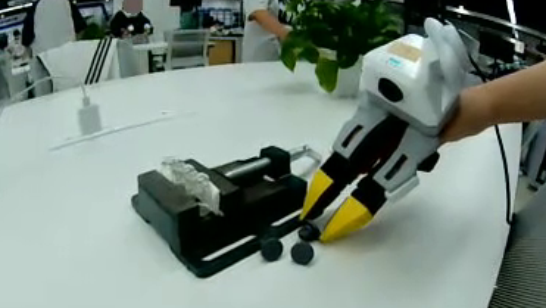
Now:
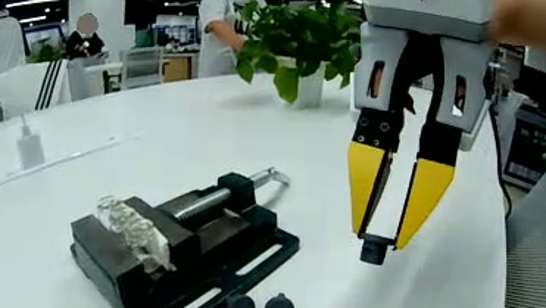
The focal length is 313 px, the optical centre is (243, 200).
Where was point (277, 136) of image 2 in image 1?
[315, 121]
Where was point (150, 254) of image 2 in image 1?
[202, 202]
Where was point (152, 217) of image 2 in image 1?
[207, 173]
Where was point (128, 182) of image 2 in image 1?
[180, 150]
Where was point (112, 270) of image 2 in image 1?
[174, 209]
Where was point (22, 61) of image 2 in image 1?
[72, 37]
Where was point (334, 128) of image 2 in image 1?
hidden
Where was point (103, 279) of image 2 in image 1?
[163, 218]
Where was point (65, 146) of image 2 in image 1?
[122, 117]
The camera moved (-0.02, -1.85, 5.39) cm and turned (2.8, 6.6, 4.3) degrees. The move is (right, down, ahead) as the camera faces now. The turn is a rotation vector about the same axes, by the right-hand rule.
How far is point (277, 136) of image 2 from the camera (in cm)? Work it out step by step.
In image 1: (315, 121)
Lens distortion: small
With the camera's turn undone = (315, 121) rotated by (-2.8, -6.6, -4.3) degrees = (272, 135)
Disparity in x = 272 - 277 = -5 px, too small to triangulate
Estimated depth: about 54.2 cm
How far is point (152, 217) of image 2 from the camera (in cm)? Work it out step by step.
In image 1: (207, 173)
Lens distortion: small
With the camera's turn undone = (207, 173) rotated by (-2.8, -6.6, -4.3) degrees = (169, 192)
Disparity in y = 192 - 217 = -25 px
Pixels from centre = 192 - 200 = -8 px
Depth = (focal length * move down - pixels from centre * move ahead) / disparity = (313 * (-1.85) - (-8) * 5.39) / (-25) = (-579.05 - (-43.12)) / (-25) = -535.93 / (-25) = 21.4 cm
